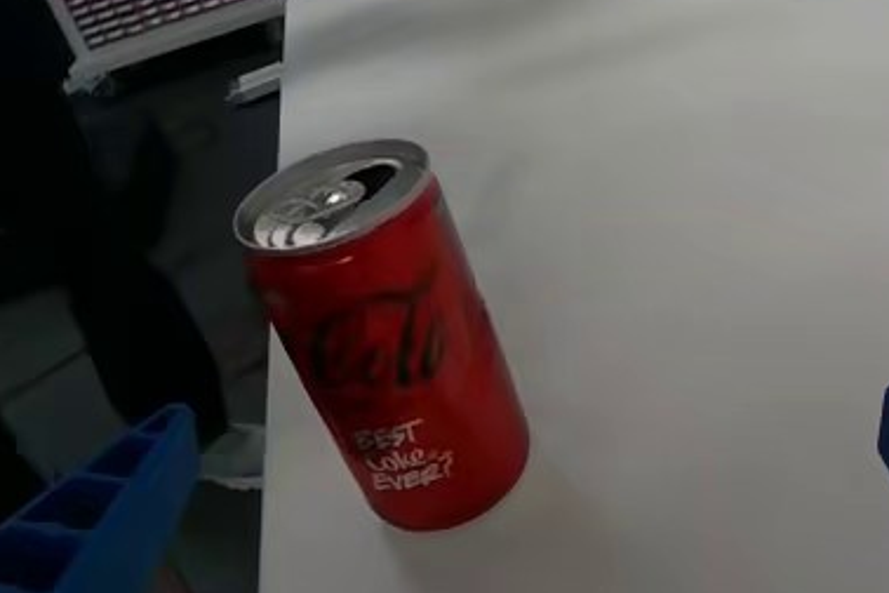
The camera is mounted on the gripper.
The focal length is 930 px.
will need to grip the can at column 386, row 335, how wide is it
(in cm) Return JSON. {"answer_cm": 5.1}
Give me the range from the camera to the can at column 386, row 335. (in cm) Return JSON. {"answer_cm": 22.6}
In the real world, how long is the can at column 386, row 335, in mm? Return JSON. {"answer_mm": 111}
